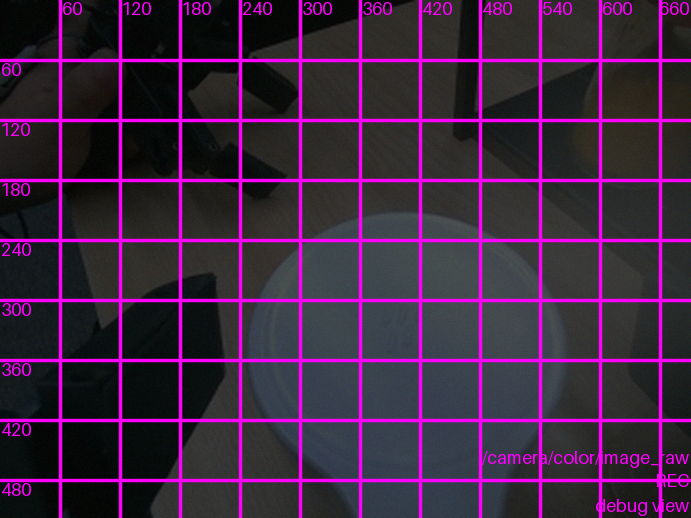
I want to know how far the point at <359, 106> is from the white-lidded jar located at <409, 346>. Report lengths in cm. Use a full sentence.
The point at <359, 106> and the white-lidded jar located at <409, 346> sit about 30.6 cm from each other.
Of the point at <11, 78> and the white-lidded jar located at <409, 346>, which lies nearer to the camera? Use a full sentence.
Looking at the point at <11, 78> and the white-lidded jar located at <409, 346>, what sits nearer the lens is the white-lidded jar located at <409, 346>.
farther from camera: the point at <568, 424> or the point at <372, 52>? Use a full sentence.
Comparing the point at <568, 424> with the point at <372, 52>, the object at greater depth is the point at <372, 52>.
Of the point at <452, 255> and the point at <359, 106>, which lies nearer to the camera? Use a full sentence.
Of the two, the point at <452, 255> and the point at <359, 106>, the one nearest the camera is the point at <452, 255>.
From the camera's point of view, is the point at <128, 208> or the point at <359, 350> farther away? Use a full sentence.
When the point at <359, 350> and the point at <128, 208> are compared by camera distance, the farther is the point at <128, 208>.
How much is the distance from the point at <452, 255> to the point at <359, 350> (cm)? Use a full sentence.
The actual distance between the point at <452, 255> and the point at <359, 350> is close to 2.8 cm.
